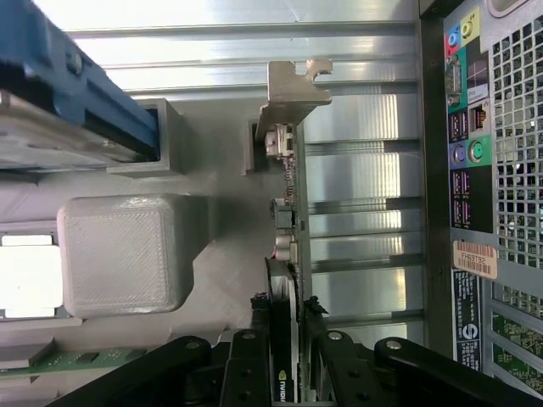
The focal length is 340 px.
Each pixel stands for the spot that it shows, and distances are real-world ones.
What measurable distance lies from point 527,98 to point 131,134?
0.18 metres

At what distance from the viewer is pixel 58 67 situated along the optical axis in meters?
0.08

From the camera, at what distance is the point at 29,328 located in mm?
202

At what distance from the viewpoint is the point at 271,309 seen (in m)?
0.14

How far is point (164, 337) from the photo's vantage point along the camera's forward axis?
0.713ft

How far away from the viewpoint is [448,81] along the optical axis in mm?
203

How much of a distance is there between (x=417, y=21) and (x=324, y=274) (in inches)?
6.97

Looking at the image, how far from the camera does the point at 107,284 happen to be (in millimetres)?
77

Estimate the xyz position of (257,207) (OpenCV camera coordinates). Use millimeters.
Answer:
(-9, 0, 219)

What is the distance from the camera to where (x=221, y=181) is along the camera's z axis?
217mm

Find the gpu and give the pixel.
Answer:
[285,238]

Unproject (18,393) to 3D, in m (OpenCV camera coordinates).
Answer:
(-0.161, 0.119, 0.210)

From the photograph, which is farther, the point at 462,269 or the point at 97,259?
the point at 462,269

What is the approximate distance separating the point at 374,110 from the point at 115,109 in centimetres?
16.7

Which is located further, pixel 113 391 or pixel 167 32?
pixel 167 32

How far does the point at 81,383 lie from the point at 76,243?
188mm

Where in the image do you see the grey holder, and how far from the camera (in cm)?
(128, 255), 7.6 cm

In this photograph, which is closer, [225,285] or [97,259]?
[97,259]

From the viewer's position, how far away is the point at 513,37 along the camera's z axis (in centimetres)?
15.7
